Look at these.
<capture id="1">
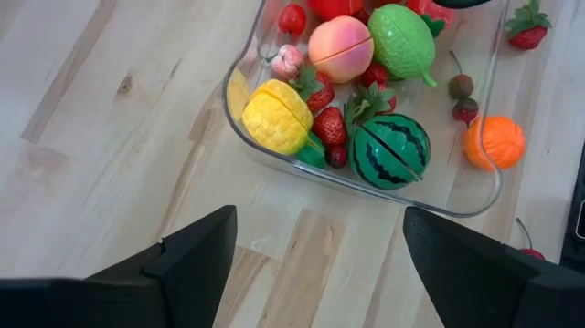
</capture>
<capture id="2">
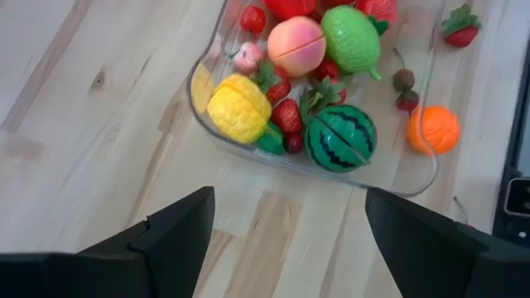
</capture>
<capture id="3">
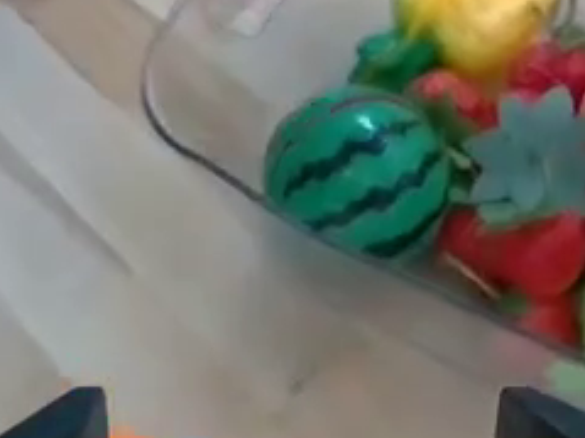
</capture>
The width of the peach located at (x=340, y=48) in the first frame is 0.05 m.
